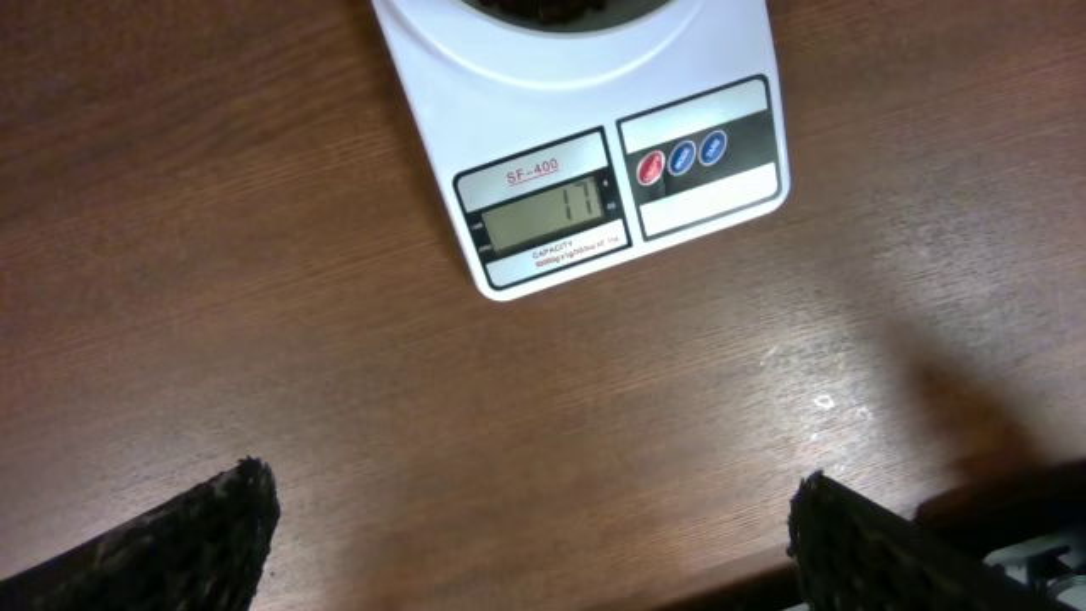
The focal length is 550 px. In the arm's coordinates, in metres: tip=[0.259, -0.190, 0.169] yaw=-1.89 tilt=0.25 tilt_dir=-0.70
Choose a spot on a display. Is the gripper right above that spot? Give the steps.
Display: at (560, 209)
Spot straight below the gripper: (506, 300)
Error right in the image ~ 0.023 m
Error up in the image ~ 0.042 m
Image right, in the arm's axes = (cos(yaw), sin(yaw)) = (cos(-1.89), sin(-1.89)) = (-0.314, -0.949)
Image up, in the arm's axes = (-sin(yaw), cos(yaw)) = (0.949, -0.314)
Move = error right * image right + error up * image up = 0.023 * (-0.314, -0.949) + 0.042 * (0.949, -0.314) = (0.033, -0.035) m
New position = tip + move = (0.259, -0.190) + (0.033, -0.035) = (0.292, -0.225) m
Length of the move = sqrt(0.033**2 + (-0.035)**2) = 0.048 m
Lined up (within 0.02 m)? 0.048 >= 0.02, so no
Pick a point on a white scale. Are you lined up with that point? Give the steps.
White scale: at (601, 121)
Spot straight below the gripper: (506, 300)
Error right in the image ~ 0.039 m
Error up in the image ~ 0.079 m
Image right, in the arm's axes = (cos(yaw), sin(yaw)) = (cos(-1.89), sin(-1.89)) = (-0.314, -0.949)
Image up, in the arm's axes = (-sin(yaw), cos(yaw)) = (0.949, -0.314)
Move = error right * image right + error up * image up = 0.039 * (-0.314, -0.949) + 0.079 * (0.949, -0.314) = (0.063, -0.062) m
New position = tip + move = (0.259, -0.190) + (0.063, -0.062) = (0.322, -0.252) m
Length of the move = sqrt(0.063**2 + (-0.062)**2) = 0.088 m
Lined up (within 0.02 m)? 0.088 >= 0.02, so no
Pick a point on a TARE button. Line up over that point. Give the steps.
TARE button: at (681, 162)
Spot straight below the gripper: (506, 300)
Error right in the image ~ 0.076 m
Error up in the image ~ 0.064 m
Image right, in the arm's axes = (cos(yaw), sin(yaw)) = (cos(-1.89), sin(-1.89)) = (-0.314, -0.949)
Image up, in the arm's axes = (-sin(yaw), cos(yaw)) = (0.949, -0.314)
Move = error right * image right + error up * image up = 0.076 * (-0.314, -0.949) + 0.064 * (0.949, -0.314) = (0.037, -0.092) m
New position = tip + move = (0.259, -0.190) + (0.037, -0.092) = (0.296, -0.282) m
Length of the move = sqrt(0.037**2 + (-0.092)**2) = 0.099 m
Already lined up (within 0.02 m)? 0.099 >= 0.02, so no
